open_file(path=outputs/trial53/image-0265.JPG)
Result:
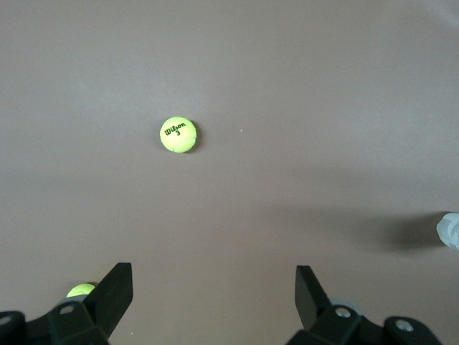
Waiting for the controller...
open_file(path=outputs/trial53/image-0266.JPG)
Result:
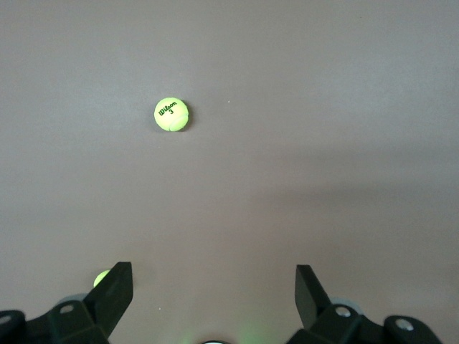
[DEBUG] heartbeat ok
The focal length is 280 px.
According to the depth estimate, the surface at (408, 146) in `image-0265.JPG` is 55.7cm from the camera.
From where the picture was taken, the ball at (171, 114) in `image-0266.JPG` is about 55.0cm away.
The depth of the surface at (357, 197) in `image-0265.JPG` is 57.6cm.
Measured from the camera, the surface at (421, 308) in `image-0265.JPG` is 60.4cm away.
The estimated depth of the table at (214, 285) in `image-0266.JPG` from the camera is 68.2cm.
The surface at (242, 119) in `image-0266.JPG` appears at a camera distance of 61.2cm.
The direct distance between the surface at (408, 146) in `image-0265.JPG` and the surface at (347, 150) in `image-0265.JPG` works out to 12.2cm.
